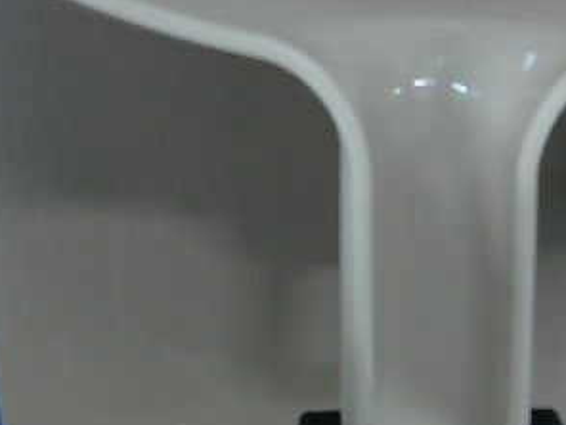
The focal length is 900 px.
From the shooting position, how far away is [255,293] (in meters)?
0.22

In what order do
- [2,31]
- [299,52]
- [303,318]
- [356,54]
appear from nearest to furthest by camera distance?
[299,52] → [356,54] → [2,31] → [303,318]

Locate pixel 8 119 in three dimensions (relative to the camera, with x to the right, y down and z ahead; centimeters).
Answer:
(-6.2, -2.1, 21.1)

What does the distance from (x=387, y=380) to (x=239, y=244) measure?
75 mm

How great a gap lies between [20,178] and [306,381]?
3.38 inches

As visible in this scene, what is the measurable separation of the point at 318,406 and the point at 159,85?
0.09 meters

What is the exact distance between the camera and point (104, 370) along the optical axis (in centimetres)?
23.2

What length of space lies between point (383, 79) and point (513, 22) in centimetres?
2.4

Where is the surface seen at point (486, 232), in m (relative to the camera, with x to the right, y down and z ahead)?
(0.033, 0.003, 0.145)

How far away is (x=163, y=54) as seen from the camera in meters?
0.20

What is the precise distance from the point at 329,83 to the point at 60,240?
0.11m

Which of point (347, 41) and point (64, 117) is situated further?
point (64, 117)

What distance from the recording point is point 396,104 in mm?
150

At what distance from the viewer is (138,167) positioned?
0.21 meters

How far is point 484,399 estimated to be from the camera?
5.78 inches

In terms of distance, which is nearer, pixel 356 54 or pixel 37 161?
pixel 356 54

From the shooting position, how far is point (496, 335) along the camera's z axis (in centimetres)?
14.5

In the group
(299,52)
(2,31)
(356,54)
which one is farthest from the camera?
(2,31)

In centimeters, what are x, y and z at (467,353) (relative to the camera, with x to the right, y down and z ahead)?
(3.1, 2.4, 14.9)

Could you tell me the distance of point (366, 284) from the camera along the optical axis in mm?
146

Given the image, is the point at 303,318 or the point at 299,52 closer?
the point at 299,52

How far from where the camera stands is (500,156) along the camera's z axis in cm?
14.3

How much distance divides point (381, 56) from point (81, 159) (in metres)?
0.09
